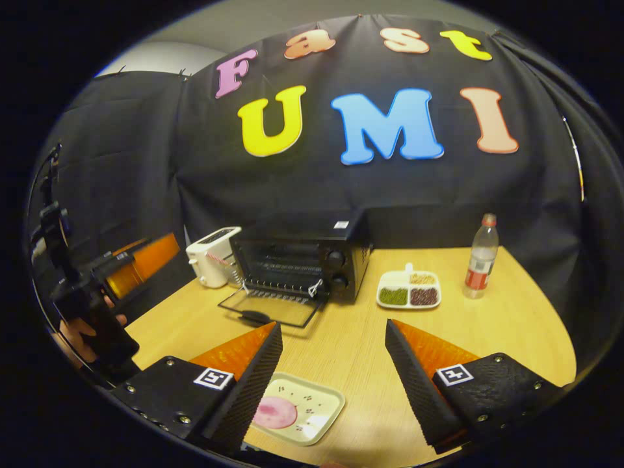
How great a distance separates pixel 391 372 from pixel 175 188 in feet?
3.88

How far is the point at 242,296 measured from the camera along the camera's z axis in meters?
0.56

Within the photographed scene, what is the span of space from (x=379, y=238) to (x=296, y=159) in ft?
1.44

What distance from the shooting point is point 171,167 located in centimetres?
87.8

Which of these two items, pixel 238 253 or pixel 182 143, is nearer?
pixel 238 253

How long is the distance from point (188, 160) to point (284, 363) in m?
1.04

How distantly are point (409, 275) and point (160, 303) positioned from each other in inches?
32.69

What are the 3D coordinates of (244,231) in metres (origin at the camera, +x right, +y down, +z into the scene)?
(-0.197, -0.008, 0.582)

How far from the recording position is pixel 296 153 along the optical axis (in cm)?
70.4

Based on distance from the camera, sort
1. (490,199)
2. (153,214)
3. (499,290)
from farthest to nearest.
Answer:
1. (153,214)
2. (490,199)
3. (499,290)

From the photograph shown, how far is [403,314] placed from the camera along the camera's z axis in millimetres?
384

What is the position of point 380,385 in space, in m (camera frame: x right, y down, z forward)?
(0.099, 0.267, 0.229)

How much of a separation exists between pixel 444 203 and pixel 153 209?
1362 mm

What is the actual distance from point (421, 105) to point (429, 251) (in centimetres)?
57.4

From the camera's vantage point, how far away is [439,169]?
536 millimetres

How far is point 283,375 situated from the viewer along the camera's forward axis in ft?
0.91

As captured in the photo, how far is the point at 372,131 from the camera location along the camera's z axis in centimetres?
57.7

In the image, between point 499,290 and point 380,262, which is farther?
point 380,262

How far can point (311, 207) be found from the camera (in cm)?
75.6

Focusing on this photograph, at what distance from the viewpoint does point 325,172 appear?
0.69m

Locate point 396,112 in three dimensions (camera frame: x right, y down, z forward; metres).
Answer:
(0.260, -0.450, 0.521)

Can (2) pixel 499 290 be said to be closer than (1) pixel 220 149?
Yes

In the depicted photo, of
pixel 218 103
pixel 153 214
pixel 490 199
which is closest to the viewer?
pixel 490 199
